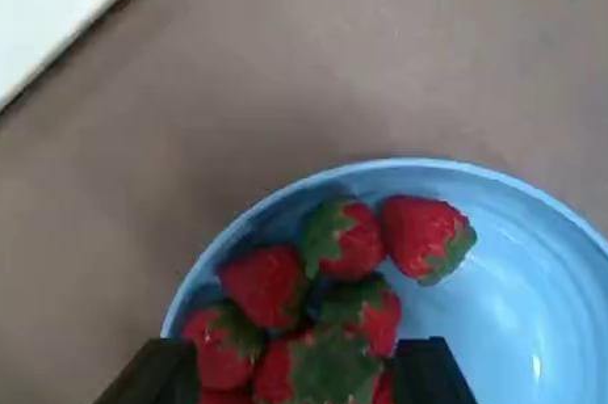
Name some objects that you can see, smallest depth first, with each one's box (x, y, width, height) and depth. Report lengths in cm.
- red strawberry: [301, 197, 85, 84]; 17.7 cm
- red strawberry: [380, 195, 97, 90]; 17.9 cm
- red strawberry: [320, 274, 82, 83]; 18.4 cm
- red strawberry: [218, 245, 89, 86]; 18.5 cm
- red strawberry: [183, 300, 81, 90]; 18.6 cm

